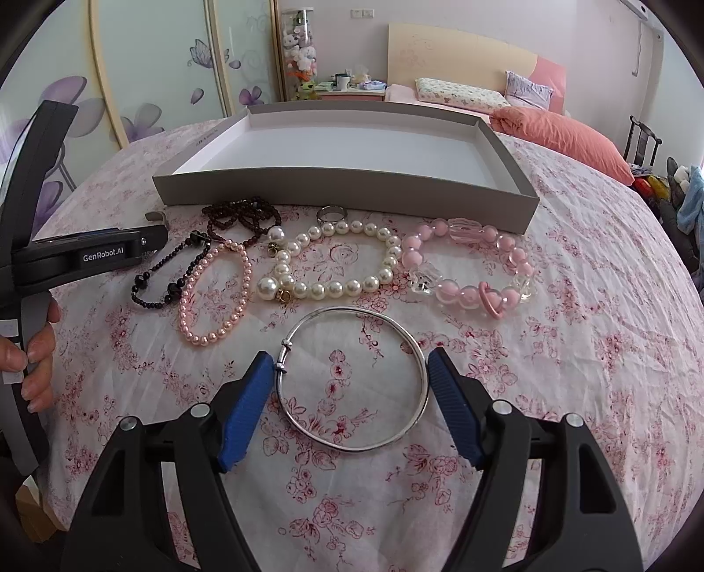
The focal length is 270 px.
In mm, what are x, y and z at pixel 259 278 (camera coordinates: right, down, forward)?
(-55, -4, 157)

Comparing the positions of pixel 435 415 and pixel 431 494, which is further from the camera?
pixel 435 415

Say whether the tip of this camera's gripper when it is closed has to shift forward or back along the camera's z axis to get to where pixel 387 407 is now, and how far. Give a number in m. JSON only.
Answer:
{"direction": "back", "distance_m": 0.019}

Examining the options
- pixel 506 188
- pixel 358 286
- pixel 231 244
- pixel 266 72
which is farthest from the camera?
pixel 266 72

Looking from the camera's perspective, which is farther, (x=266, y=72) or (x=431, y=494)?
(x=266, y=72)

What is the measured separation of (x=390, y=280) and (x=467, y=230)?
7.5 cm

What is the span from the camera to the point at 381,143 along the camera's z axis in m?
0.271

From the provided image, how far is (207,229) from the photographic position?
0.600ft

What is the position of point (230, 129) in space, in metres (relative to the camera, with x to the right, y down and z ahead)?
(-0.162, -0.208, 0.293)

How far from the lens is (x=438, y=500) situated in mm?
82

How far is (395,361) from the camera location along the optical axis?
124 mm

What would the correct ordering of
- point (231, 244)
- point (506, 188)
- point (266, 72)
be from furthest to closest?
point (266, 72), point (506, 188), point (231, 244)

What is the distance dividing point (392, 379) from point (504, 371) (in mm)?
59

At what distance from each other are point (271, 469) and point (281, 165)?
25.2 cm

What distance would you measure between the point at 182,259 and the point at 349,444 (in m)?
0.164

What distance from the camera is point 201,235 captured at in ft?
0.586

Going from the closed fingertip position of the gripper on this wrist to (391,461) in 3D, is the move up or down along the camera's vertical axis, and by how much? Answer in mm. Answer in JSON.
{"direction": "down", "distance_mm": 37}

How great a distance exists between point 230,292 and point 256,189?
3.41 inches

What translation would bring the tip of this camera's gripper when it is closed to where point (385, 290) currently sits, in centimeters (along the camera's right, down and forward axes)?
(1.8, -3.4, 2.2)

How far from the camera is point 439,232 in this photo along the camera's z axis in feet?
0.575

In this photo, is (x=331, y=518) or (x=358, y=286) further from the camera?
(x=358, y=286)

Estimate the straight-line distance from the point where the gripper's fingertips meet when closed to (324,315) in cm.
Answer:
2.8

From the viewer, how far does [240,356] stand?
126 millimetres

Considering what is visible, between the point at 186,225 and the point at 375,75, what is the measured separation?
2.220 metres

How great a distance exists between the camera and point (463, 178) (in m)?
0.227

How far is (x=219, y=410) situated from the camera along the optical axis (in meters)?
0.070

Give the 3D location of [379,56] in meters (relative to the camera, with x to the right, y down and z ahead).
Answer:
(0.218, -1.787, 1.543)
